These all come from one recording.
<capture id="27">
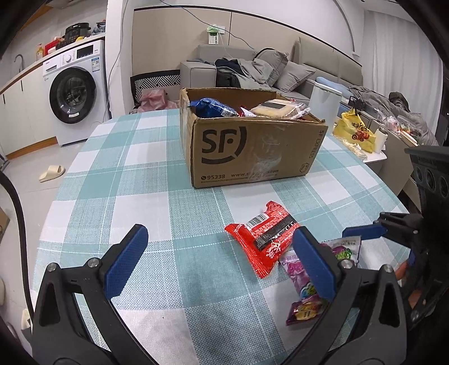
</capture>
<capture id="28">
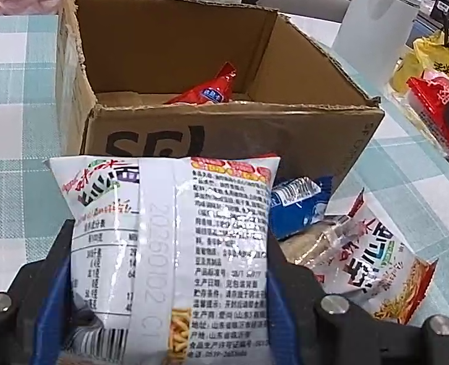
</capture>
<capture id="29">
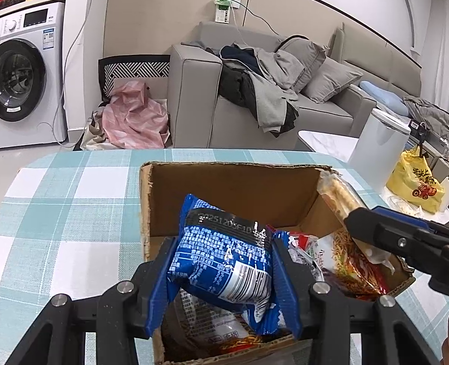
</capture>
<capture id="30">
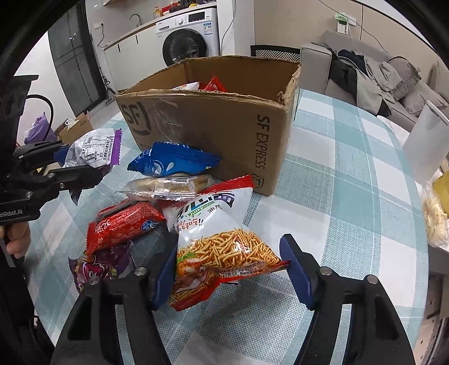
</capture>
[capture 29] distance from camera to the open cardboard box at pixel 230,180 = 10 inches
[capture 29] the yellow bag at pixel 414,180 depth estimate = 28 inches
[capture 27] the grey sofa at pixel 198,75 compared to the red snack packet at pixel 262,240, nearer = the red snack packet
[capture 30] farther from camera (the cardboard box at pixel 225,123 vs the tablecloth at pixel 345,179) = the tablecloth
